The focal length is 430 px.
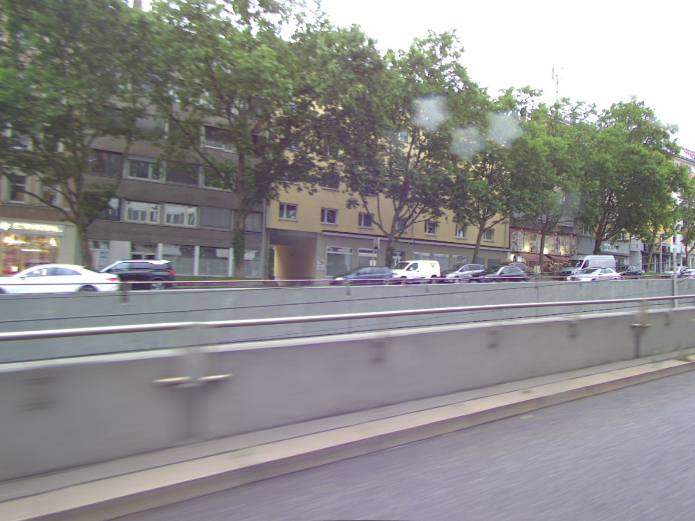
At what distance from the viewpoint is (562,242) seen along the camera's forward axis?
52607 millimetres

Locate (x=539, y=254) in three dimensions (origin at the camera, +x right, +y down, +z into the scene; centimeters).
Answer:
(2015, -58, 4403)

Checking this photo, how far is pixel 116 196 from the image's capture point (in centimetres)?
3103

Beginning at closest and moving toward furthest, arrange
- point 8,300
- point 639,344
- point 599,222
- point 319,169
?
point 639,344 < point 8,300 < point 319,169 < point 599,222

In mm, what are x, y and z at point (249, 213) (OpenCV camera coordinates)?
(-7931, -3674, 35227)

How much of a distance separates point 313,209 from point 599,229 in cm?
3214

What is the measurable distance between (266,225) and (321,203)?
5292mm

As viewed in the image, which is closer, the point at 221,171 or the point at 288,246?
the point at 221,171

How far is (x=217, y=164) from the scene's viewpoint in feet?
98.0

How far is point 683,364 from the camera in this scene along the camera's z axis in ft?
19.8

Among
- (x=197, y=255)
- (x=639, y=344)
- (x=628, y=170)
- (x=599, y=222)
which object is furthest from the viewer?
(x=599, y=222)

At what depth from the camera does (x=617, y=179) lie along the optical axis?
4253cm

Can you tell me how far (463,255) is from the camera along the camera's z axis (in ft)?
150

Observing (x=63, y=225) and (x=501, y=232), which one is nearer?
(x=63, y=225)

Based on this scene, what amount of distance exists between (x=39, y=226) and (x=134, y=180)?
6465 mm

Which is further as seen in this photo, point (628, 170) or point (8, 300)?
point (628, 170)

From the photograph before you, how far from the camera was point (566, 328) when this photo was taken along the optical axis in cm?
557

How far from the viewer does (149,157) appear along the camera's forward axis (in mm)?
32032

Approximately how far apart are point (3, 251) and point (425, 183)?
2837cm

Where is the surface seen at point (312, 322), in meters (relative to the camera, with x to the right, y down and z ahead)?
(-1.12, 1.93, 13.82)

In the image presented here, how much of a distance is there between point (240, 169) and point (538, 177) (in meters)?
24.7

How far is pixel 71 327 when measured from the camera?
10.6m

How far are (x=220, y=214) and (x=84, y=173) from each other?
9.21 m
